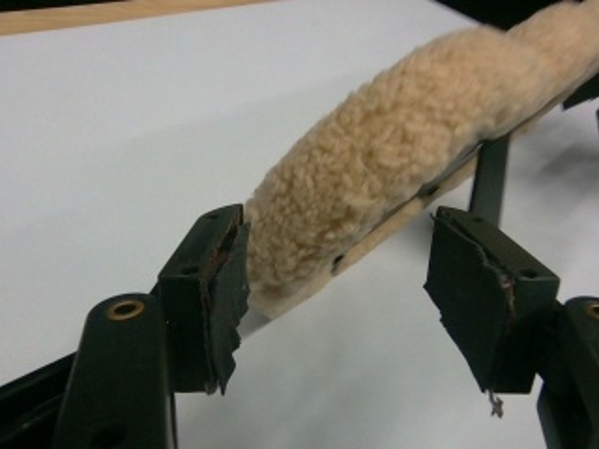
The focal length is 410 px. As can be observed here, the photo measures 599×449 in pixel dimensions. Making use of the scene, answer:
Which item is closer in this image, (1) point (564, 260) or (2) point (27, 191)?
(2) point (27, 191)

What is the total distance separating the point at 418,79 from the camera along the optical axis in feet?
0.314

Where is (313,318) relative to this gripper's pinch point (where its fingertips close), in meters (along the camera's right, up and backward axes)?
(-0.004, -0.036, -0.074)

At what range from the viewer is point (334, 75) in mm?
366

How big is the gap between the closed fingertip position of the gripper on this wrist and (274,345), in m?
0.079

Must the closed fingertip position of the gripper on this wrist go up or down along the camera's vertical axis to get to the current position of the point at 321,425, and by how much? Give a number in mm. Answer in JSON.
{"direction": "down", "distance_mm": 70}

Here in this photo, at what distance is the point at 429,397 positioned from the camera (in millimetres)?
171

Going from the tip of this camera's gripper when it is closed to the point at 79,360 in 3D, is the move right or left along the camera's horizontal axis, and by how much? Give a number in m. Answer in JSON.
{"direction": "left", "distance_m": 0.041}

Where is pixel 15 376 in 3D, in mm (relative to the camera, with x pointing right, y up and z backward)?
(-103, -56, -147)

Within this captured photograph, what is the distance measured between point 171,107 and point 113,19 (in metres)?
0.157

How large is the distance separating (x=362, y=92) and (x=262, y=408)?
0.121m

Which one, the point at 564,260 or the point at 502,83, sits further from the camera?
the point at 564,260

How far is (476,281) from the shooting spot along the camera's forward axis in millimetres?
81

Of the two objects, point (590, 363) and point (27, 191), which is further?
point (27, 191)

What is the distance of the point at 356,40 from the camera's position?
43.9 cm

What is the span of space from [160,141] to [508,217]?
232 millimetres

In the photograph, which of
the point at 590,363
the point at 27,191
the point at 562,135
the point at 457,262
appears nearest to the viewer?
the point at 590,363

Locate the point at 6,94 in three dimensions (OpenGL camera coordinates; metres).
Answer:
(-0.189, 0.084, -0.261)

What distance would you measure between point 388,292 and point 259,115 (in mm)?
166

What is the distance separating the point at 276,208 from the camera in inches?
3.88

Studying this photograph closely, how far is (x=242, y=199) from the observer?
0.770ft

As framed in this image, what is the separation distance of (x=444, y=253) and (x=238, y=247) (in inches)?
1.84

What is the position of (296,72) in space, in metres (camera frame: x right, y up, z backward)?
(-0.002, 0.134, -0.358)

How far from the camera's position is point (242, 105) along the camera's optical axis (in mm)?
303

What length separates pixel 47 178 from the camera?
0.711 ft

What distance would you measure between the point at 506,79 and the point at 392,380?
0.127 meters

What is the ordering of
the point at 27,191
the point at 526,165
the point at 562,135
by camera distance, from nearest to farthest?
the point at 27,191, the point at 526,165, the point at 562,135
